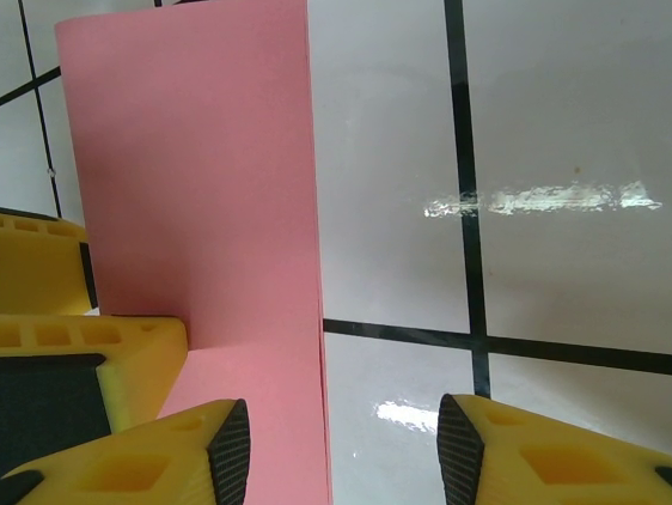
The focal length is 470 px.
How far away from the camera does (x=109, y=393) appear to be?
11.6 centimetres

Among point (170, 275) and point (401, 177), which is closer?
point (401, 177)

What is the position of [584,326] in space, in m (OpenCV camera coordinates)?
(0.050, 0.015, 0.095)

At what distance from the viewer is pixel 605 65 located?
0.085 metres

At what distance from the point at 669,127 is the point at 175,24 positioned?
0.134 meters

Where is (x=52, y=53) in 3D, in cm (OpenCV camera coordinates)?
(-12.2, -8.6, 19.9)

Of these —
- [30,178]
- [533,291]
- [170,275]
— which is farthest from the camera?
[30,178]

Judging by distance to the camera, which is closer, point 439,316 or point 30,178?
point 439,316

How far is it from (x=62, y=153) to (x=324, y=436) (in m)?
0.169

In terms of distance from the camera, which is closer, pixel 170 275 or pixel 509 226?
pixel 509 226

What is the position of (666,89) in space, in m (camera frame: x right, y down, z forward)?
(0.057, -0.028, 0.080)

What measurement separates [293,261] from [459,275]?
0.165 feet

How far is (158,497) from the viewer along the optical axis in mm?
58

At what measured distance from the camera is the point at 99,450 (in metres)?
0.070

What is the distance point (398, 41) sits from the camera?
107 millimetres

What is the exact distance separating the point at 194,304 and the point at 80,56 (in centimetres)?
8.8

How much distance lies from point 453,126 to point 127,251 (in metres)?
0.111

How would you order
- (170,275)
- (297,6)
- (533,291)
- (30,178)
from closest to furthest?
(533,291) → (297,6) → (170,275) → (30,178)

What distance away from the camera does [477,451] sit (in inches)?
2.91

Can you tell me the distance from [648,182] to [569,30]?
3.2 centimetres

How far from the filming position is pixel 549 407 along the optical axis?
0.103m

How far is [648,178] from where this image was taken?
84 millimetres

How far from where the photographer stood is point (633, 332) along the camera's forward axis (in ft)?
0.297
